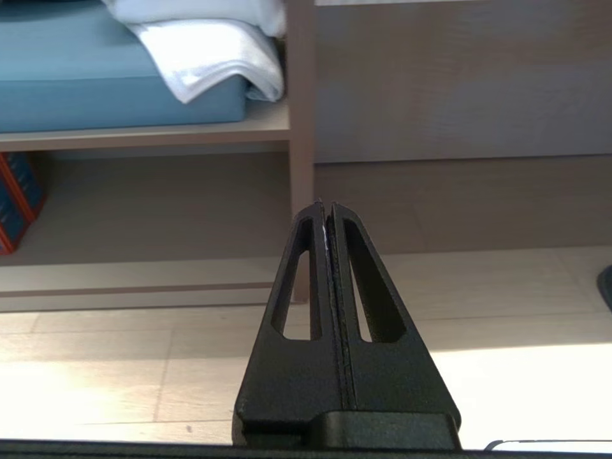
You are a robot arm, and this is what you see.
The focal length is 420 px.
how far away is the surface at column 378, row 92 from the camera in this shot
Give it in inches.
45.1 in
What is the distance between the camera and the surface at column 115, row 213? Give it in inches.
40.1 in
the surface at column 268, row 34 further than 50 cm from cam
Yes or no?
yes
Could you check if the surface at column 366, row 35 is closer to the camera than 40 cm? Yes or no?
no
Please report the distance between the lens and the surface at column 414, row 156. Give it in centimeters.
128.7 cm
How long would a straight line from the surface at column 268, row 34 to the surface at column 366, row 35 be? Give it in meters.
0.449 m
